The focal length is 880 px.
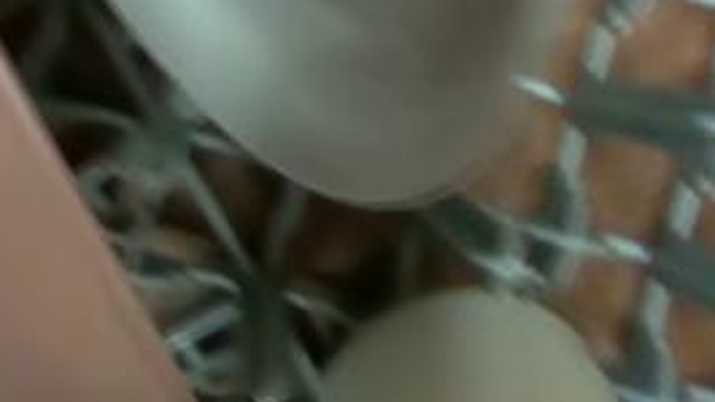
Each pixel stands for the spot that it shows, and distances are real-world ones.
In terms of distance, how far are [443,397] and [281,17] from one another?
0.09 m

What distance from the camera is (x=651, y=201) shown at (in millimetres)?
267

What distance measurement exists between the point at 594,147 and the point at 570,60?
0.03m

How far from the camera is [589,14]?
0.25 m

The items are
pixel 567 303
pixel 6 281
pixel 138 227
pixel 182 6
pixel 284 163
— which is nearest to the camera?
pixel 6 281

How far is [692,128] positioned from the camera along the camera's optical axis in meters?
0.19

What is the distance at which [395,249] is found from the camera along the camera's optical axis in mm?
254

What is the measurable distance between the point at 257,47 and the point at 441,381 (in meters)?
0.08

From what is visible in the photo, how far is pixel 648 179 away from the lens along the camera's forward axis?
26.6 cm

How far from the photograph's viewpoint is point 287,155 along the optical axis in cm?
16.8

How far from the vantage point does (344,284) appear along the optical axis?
0.25 m

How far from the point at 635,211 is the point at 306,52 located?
13.8 cm

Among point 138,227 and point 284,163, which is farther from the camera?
point 138,227

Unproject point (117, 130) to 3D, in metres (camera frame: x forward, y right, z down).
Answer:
(0.235, -0.066, -0.019)

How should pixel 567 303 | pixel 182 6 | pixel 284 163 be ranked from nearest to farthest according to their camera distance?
pixel 284 163 < pixel 182 6 < pixel 567 303

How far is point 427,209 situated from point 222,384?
77 mm

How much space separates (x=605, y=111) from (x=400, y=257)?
0.225 feet

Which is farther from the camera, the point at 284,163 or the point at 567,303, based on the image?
the point at 567,303

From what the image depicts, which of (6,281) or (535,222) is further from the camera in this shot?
(535,222)

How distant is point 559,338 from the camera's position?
21.4 cm

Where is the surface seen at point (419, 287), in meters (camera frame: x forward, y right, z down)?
(0.255, 0.017, 0.024)

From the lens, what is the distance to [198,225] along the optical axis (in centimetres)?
24.6

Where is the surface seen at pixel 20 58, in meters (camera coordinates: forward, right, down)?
(0.229, -0.092, -0.039)
